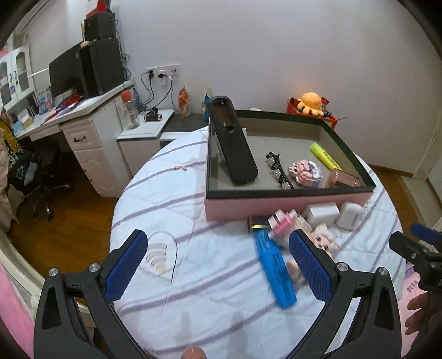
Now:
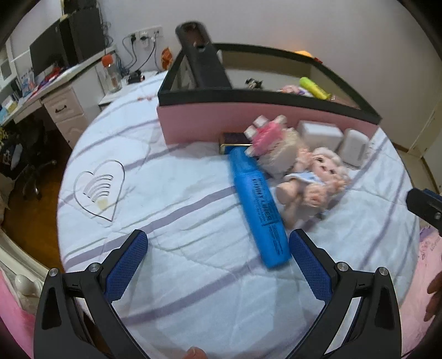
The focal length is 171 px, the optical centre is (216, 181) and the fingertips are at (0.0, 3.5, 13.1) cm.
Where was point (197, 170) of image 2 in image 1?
[233, 246]
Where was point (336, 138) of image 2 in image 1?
[334, 215]
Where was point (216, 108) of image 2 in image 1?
[249, 202]
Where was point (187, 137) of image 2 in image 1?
[225, 218]
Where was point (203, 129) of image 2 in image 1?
[237, 214]
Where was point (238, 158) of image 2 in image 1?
[262, 238]
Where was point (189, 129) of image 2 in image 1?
[227, 215]
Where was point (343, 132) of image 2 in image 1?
[340, 207]
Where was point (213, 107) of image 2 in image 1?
[247, 202]
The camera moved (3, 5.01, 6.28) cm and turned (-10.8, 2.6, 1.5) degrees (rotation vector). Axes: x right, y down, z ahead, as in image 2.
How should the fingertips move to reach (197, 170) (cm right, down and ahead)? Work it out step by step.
In image 1: (233, 246)
Lens distortion: too large to triangulate
Estimated depth ≈ 15.0 cm
Right of the camera = (x − centre x) × depth ÷ focal length = (197 − 216) × 15.0 ÷ 171 = -1.7 cm
Down from the camera = (y − centre y) × depth ÷ focal length = (170 − 181) × 15.0 ÷ 171 = -1.0 cm
Offset = (right, down, depth) − fingertips = (-1.7, -1.0, 15.0) − (0.0, 3.5, 13.1) = (-1.7, -4.5, 1.9) cm
Would closing now pinch that exact spot? no
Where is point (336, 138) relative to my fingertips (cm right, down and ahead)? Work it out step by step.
In image 1: (334, 215)
Lens distortion: too large to triangulate
Estimated depth ≈ 14.1 cm
Right of the camera ≈ 12.5 cm
Down from the camera ≈ -4.5 cm
Offset = (right, down, depth) − fingertips = (12.5, -4.5, 14.1) − (0.0, 3.5, 13.1) = (12.5, -8.0, 1.0) cm
Would closing now pinch that exact spot? no
